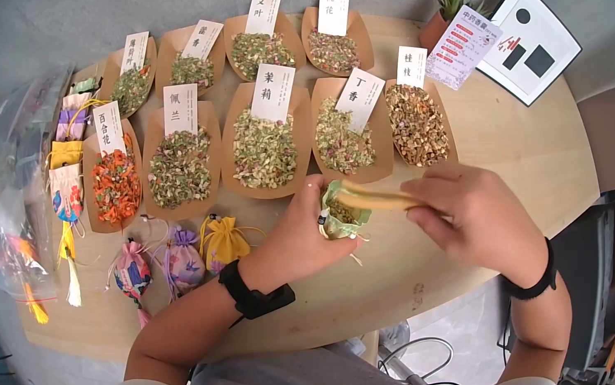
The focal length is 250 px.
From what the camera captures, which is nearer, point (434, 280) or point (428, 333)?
point (434, 280)

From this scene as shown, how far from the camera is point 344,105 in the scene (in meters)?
0.38

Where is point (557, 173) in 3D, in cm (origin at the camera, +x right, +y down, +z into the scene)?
(73.1, -5.9, 46.8)

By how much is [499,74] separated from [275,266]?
664mm

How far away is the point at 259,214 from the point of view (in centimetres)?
35.3

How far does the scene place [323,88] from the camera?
1.254 feet

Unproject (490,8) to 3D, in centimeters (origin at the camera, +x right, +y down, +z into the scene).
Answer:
(36.7, -37.9, 31.0)

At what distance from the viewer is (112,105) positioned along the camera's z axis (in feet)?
0.98

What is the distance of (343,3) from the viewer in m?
0.38

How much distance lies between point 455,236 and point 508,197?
0.06 metres

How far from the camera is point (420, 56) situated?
0.36 m

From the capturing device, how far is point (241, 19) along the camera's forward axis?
378 millimetres

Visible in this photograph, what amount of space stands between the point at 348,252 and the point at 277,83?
25.7 centimetres

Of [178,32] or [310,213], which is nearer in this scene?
[310,213]

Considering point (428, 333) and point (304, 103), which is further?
point (428, 333)

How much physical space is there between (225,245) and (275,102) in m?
0.22

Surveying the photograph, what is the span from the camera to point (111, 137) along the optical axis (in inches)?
12.40

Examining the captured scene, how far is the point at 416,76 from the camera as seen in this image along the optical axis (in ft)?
1.26

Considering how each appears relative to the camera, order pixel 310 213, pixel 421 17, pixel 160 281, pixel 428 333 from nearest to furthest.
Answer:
pixel 310 213, pixel 160 281, pixel 421 17, pixel 428 333

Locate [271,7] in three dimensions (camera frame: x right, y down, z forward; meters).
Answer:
(-0.069, -0.338, 0.372)

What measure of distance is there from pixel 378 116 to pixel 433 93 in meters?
0.13

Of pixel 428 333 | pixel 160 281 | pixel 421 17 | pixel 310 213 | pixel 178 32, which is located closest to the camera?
pixel 310 213

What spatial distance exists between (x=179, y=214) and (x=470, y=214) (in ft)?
1.13
